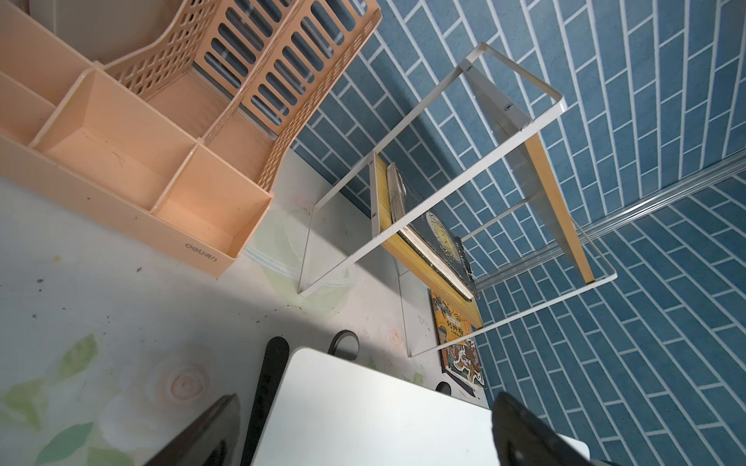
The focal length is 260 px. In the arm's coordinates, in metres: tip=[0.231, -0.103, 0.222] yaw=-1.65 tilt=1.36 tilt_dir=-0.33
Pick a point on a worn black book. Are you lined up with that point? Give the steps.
Worn black book: pixel (428, 237)
Where the gripper would land if lowered straight down: (150, 458)
Offset right in the picture: about 0.171 m
Offset up in the picture: about 0.231 m
Picture right, in the arm's axes = (cos(yaw), sin(yaw)) = (cos(-1.65), sin(-1.65)) = (-0.079, -0.997)
Picture up, in the arm's axes = (-sin(yaw), cos(yaw)) = (0.997, -0.079)
Move = offset right * picture right + offset up * picture up = 0.171 * (-0.079, -0.997) + 0.231 * (0.997, -0.079) = (0.217, -0.189) m
Goal = tip + move = (0.231, -0.103) + (0.217, -0.189) = (0.448, -0.292) m
Length of the move = sqrt(0.217^2 + (-0.189)^2) = 0.288 m
Lined up (within 0.02 m)? 0.288 >= 0.02, so no
